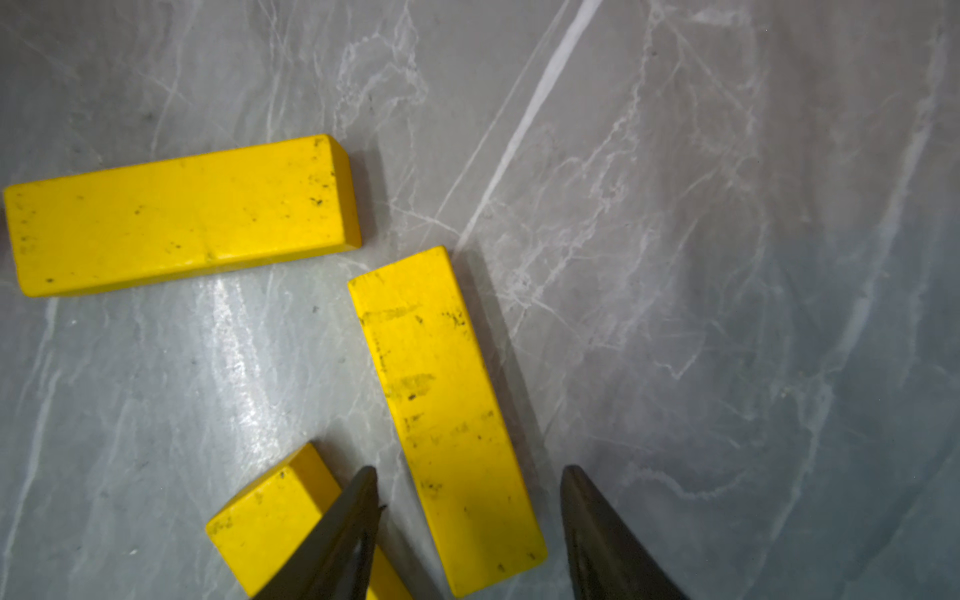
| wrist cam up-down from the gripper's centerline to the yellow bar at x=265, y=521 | down: 8 millimetres |
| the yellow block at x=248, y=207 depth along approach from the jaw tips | 31 millimetres |
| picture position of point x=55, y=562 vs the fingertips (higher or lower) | lower |
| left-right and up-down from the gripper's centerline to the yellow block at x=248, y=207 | left: 63 millimetres, up: 66 millimetres |
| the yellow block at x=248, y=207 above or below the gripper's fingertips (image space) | above |
